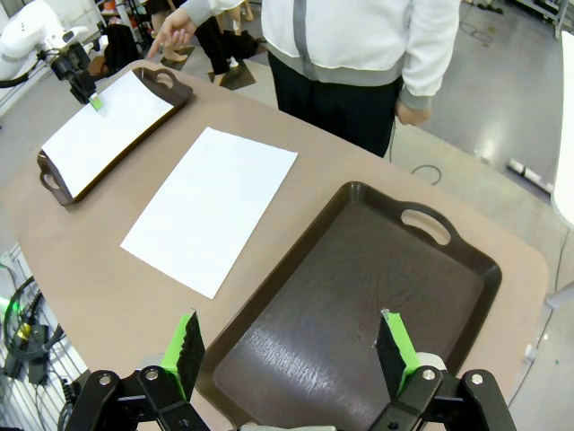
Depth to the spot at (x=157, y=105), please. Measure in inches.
About 25.6 in from the camera.

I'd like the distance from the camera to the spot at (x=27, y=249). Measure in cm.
Roughly 54.4 cm.

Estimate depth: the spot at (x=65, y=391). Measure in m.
0.494 m.

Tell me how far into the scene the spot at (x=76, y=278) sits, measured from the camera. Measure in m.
It's about 0.493 m away.

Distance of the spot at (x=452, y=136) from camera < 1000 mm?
no

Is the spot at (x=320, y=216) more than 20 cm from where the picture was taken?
yes

